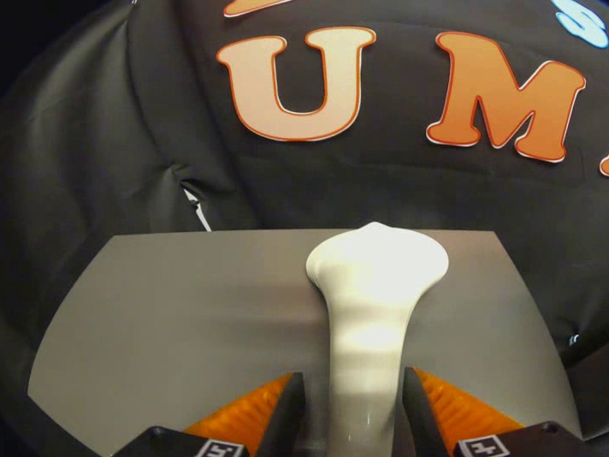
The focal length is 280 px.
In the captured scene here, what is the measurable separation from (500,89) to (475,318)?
55.3 cm

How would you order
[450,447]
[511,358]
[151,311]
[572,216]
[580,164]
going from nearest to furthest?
[450,447] → [511,358] → [151,311] → [580,164] → [572,216]

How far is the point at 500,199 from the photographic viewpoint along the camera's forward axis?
1.868 feet

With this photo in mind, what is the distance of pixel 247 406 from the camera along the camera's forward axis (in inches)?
3.92

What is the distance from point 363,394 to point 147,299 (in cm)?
21.0

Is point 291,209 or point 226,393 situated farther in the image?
point 291,209

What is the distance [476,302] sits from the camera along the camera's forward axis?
0.18m

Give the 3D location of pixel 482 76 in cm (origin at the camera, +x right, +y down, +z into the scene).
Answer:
(33.2, -37.9, 40.4)

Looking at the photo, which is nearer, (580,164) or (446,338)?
(446,338)

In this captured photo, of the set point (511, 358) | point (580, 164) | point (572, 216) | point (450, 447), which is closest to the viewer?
point (450, 447)

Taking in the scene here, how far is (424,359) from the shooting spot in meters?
0.15

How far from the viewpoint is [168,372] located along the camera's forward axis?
0.538 ft

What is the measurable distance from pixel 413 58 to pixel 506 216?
0.50m

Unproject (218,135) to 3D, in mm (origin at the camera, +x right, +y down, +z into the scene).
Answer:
(-247, -300, 722)

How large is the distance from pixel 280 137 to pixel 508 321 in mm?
641

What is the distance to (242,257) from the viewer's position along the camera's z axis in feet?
0.86

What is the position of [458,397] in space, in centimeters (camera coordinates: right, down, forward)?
(6.6, 8.6, 8.9)

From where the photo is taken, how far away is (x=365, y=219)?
29.43 inches

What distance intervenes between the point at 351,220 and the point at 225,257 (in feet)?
1.79

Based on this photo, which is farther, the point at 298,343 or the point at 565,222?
the point at 565,222

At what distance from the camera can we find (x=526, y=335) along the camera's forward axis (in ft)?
0.48

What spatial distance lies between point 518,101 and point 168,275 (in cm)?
70.1

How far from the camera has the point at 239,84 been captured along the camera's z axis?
22.94 inches
